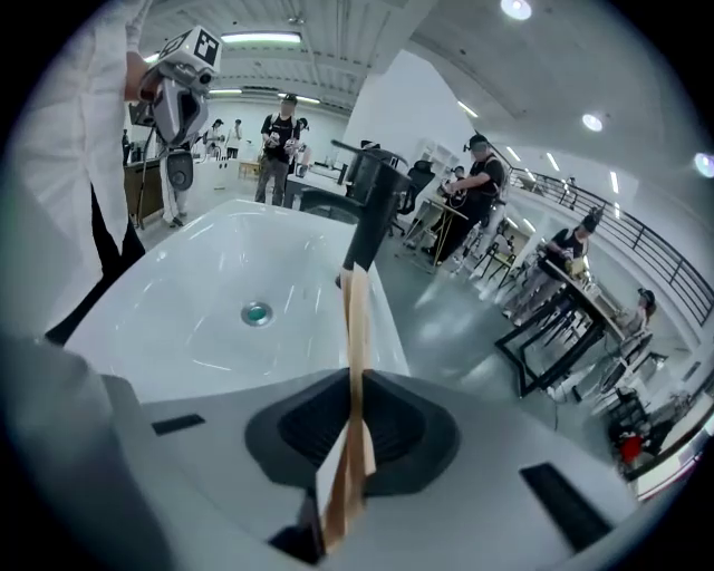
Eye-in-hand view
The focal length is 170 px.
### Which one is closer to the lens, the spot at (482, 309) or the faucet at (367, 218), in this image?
faucet at (367, 218)

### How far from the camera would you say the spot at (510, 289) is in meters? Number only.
2.500

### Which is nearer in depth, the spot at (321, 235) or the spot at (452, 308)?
spot at (321, 235)

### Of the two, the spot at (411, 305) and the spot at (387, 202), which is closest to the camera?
spot at (387, 202)

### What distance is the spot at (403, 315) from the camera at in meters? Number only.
1.106

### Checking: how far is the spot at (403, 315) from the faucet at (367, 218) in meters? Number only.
0.989

